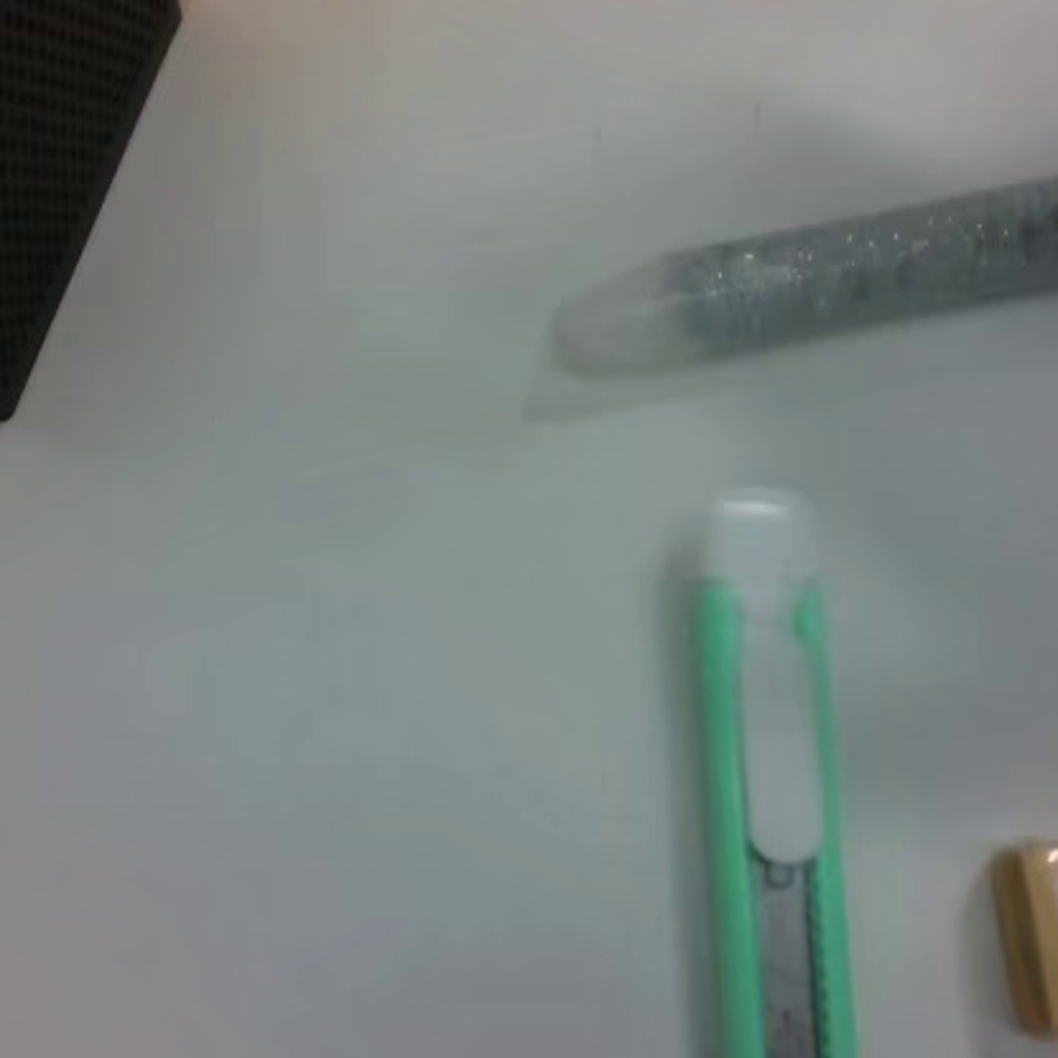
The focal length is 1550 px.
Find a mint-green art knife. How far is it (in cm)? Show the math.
Location: (763, 659)
Edge pixels: (710, 830), (838, 824)
Size in pixels = sqrt((838 - 710)^2 + (830 - 824)^2) = 128 px
Physical size ≈ 1.7 cm
Distance from the camera = focal length * physical size / size in pixels = 1550 * 1.7 / 128 = 20.6 cm
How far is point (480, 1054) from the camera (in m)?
0.190
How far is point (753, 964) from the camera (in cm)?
19.0
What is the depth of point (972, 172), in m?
0.225
